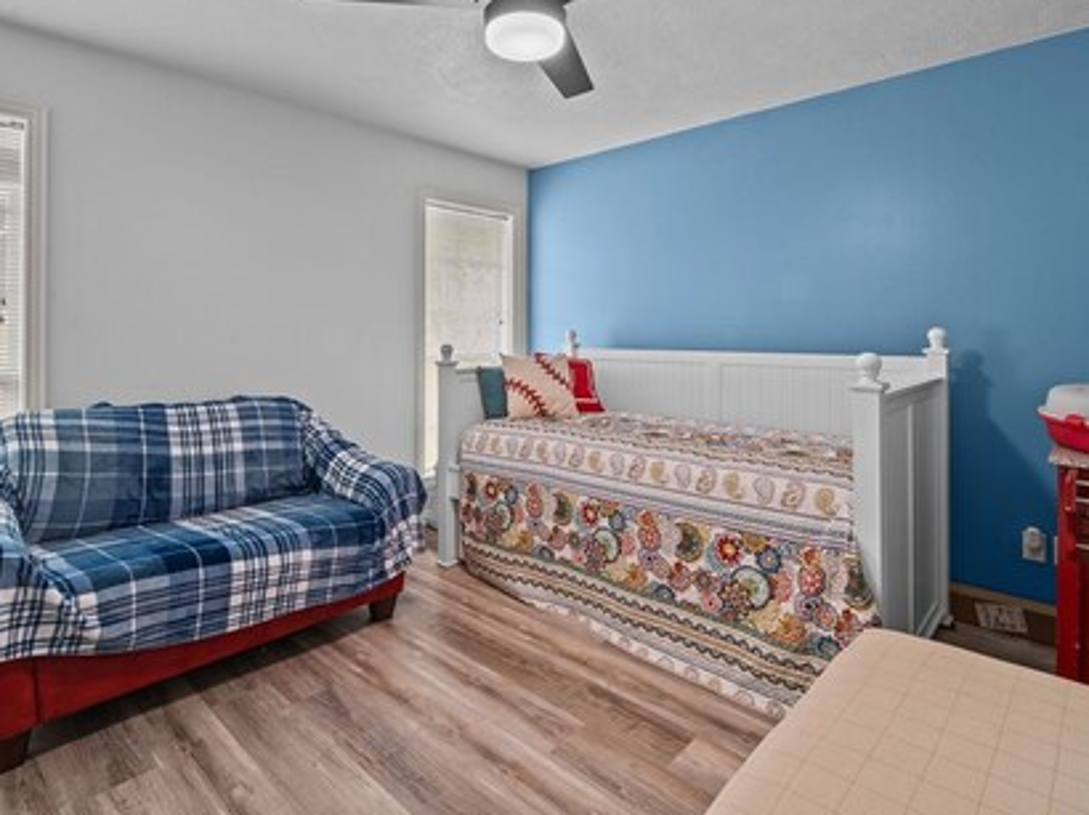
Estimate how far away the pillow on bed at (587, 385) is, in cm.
379.1
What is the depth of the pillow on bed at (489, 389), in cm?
349.0
